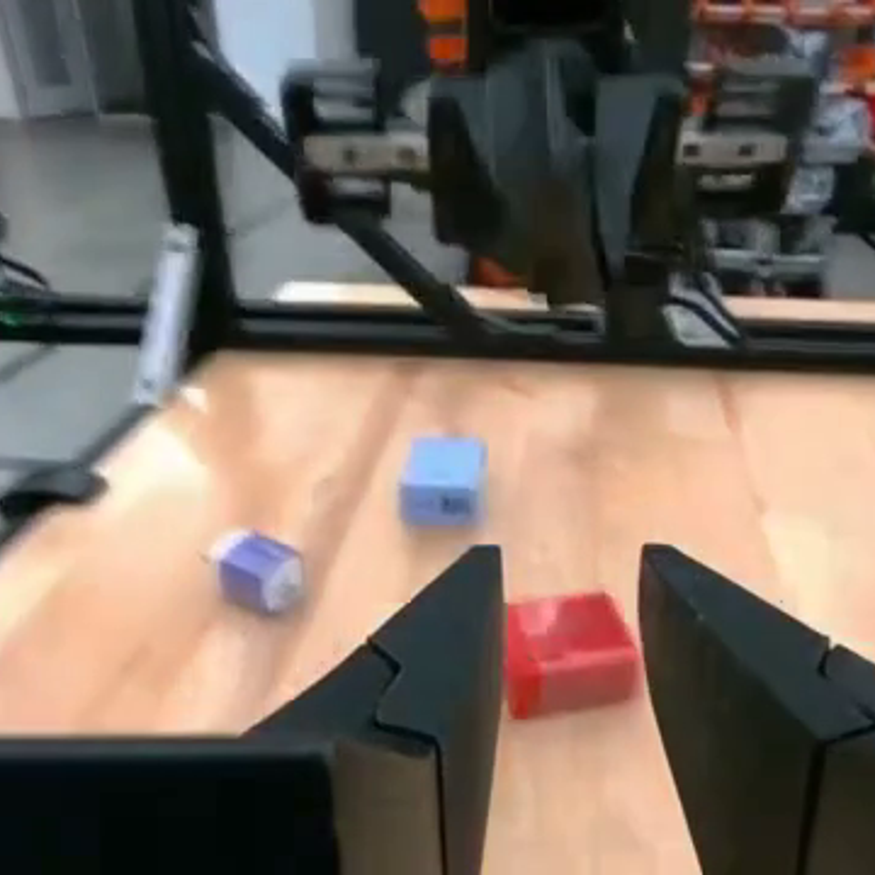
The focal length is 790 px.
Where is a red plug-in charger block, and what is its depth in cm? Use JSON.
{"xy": [572, 657], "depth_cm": 32.4}
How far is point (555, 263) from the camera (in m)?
0.22
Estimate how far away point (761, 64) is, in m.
0.27
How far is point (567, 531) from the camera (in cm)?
44.8
